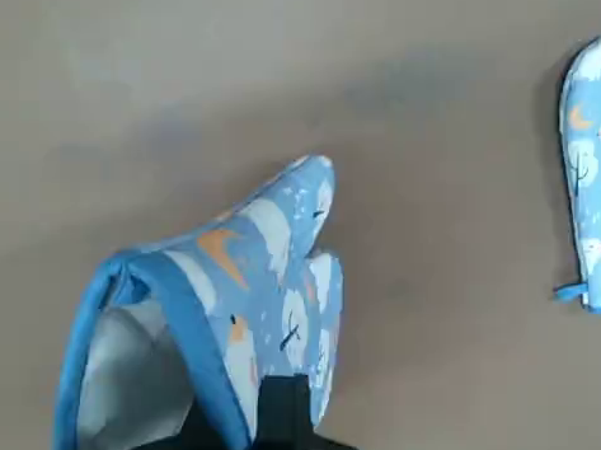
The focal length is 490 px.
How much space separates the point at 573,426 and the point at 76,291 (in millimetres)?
557

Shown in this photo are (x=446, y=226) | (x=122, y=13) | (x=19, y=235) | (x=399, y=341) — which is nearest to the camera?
(x=122, y=13)

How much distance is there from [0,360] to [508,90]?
523mm

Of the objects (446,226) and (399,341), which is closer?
(446,226)

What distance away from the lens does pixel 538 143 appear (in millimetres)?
453

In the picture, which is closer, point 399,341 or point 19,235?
point 19,235

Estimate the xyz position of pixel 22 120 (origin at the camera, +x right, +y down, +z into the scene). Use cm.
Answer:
(-22.3, -8.4, 39.0)

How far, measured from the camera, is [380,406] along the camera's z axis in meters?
0.515

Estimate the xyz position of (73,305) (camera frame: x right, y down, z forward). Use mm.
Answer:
(-208, 74, 440)

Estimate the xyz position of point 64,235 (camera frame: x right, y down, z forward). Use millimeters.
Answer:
(-206, 9, 421)

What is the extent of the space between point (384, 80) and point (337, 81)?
0.040 m

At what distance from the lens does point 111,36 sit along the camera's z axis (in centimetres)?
38.2

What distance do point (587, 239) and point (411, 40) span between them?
0.253 metres

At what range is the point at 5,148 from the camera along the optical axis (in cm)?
39.4

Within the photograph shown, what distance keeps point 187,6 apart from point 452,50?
0.719ft

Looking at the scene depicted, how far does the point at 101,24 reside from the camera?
37.9 centimetres

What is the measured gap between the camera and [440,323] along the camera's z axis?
0.495 meters

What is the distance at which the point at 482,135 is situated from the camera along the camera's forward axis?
1.458ft

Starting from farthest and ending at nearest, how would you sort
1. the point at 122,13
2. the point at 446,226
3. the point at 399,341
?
the point at 399,341 > the point at 446,226 > the point at 122,13

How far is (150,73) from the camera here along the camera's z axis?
1.291 feet

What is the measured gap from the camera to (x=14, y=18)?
1.214 ft

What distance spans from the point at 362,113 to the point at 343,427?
1.065 feet
